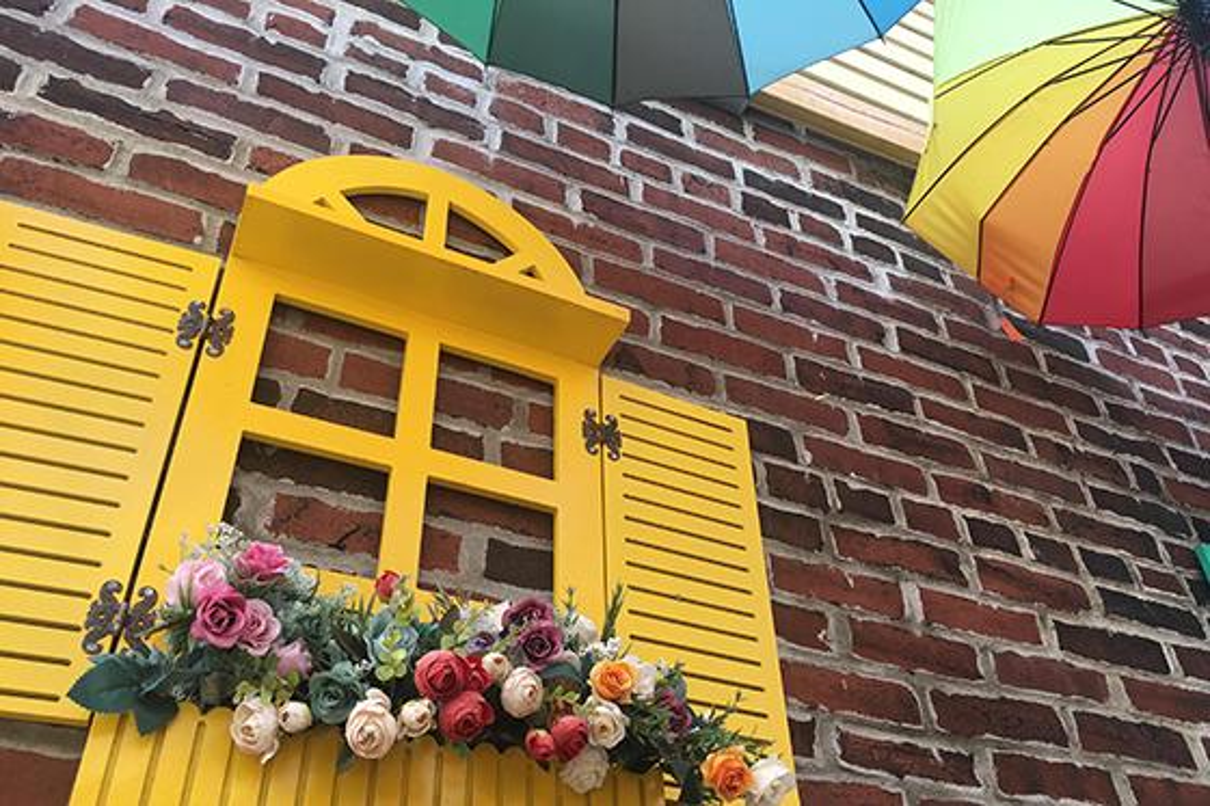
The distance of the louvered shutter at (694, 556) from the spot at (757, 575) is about 0.08 m.
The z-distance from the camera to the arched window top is 1.53 m.
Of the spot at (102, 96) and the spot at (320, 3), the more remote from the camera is the spot at (320, 3).
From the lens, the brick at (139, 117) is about 1.58 m away.
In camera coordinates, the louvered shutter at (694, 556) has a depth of 1.56 m.
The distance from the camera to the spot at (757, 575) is 1.59 m.
